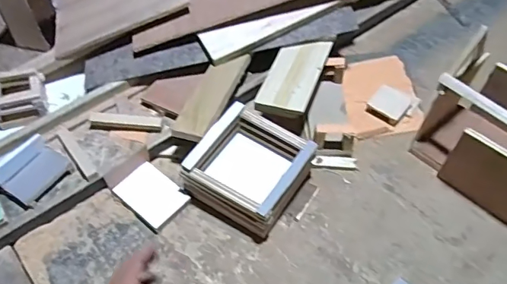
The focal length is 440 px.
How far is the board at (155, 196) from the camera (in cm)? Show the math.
Opposite edges: (128, 174), (173, 217)
True span ≈ 9.3 cm
Apparent span = √((173 − 128)² + (217 − 174)²) = 62 px
Distance = focal length × true span ÷ apparent span = 440 × 9.3 ÷ 62 = 66.0 cm
